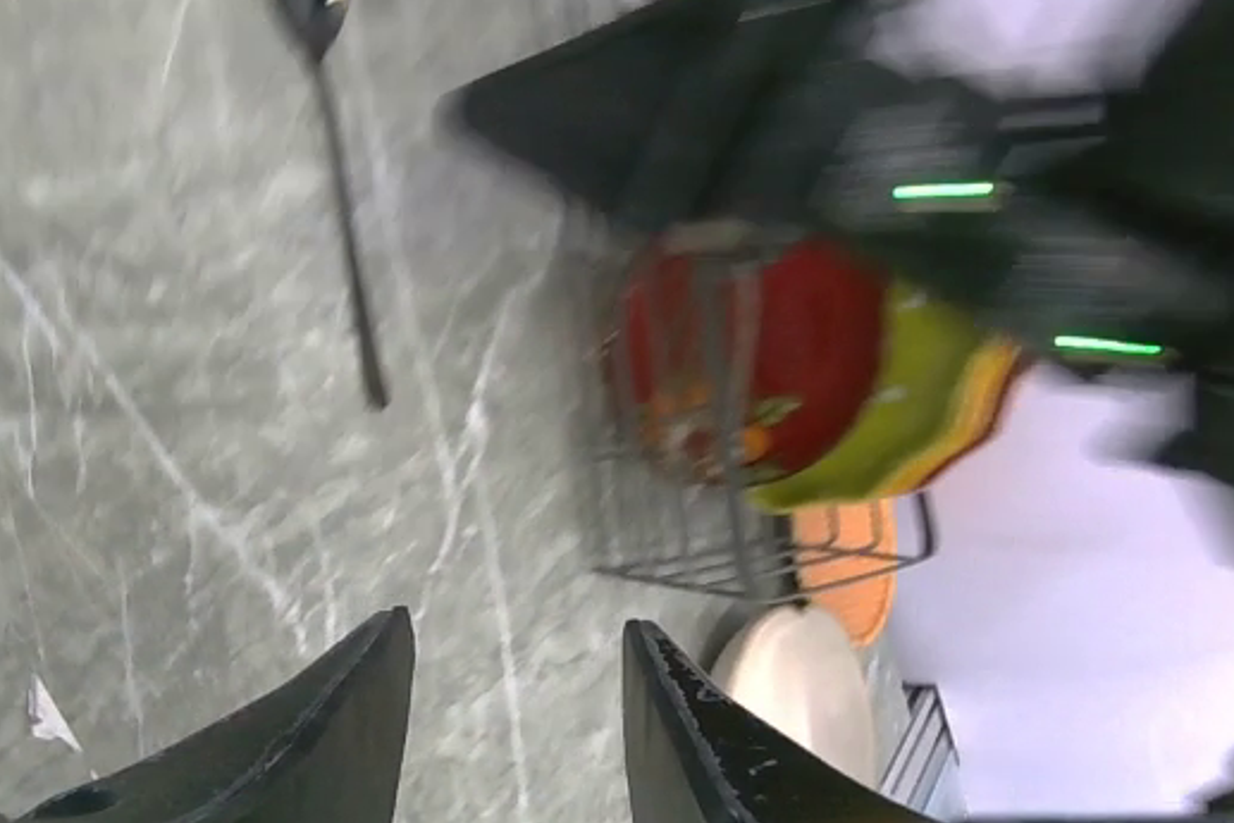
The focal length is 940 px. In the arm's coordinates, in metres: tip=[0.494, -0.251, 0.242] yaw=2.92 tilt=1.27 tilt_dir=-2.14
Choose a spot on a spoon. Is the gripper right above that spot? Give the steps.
Spoon: pixel (318, 15)
Spot straight below the gripper: (14, 679)
Offset right in the picture ~ 0.073 m
Offset up in the picture ~ 0.286 m
Picture right, in the arm's axes = (cos(yaw), sin(yaw)) = (cos(2.92), sin(2.92)) = (-0.976, 0.220)
Picture up, in the arm's axes = (-sin(yaw), cos(yaw)) = (-0.220, -0.976)
Move = offset right * picture right + offset up * picture up = 0.073 * (-0.976, 0.220) + 0.286 * (-0.220, -0.976) = (-0.134, -0.263) m
New position = tip + move = (0.494, -0.251) + (-0.134, -0.263) = (0.360, -0.514) m
Length of the move = sqrt((-0.134)**2 + (-0.263)**2) = 0.295 m
Lined up (within 0.02 m)? 0.295 >= 0.02, so no
